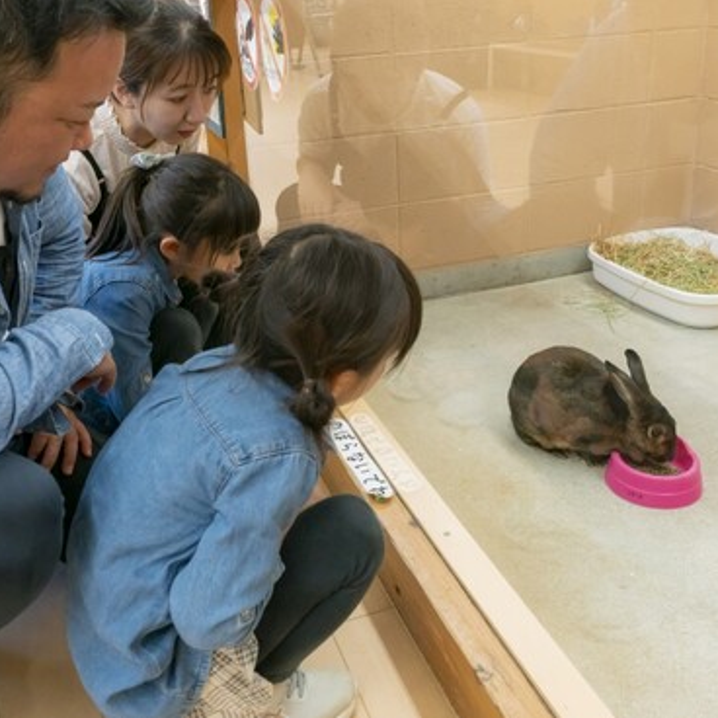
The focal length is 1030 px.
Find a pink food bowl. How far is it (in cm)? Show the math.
Position in the image: (658, 482)
Opposite edges: (607, 482), (699, 478)
Apparent size = sqrt((699 - 607)^2 + (482 - 478)^2) = 92 px
Real size: about 14.6 cm
Distance from the camera = focal length * real size / apparent size = 1030 * 14.6 / 92 = 163.5 cm
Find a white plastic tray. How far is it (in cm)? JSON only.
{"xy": [697, 301], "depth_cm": 215.9}
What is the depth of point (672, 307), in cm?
223.1
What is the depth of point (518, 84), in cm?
231.7
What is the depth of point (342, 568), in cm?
116.5
